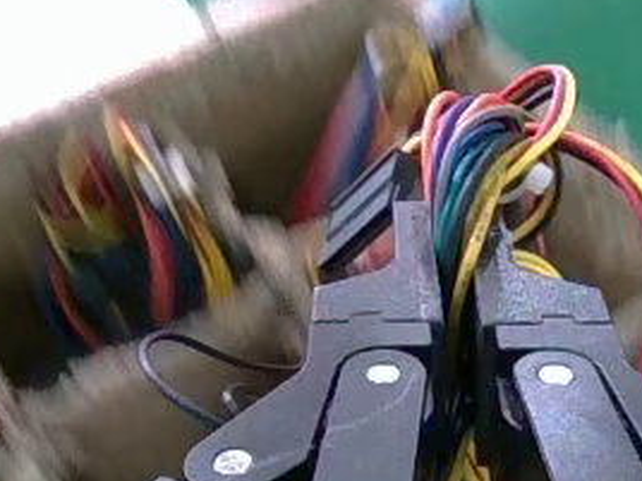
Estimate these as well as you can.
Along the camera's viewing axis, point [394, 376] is 0.12 m out.
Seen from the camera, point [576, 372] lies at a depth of 0.12 m.
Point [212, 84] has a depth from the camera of 0.37 m.
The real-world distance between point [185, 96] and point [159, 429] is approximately 0.12 m.
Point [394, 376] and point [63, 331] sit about 0.27 m from each other.
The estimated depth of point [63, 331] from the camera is 0.37 m.
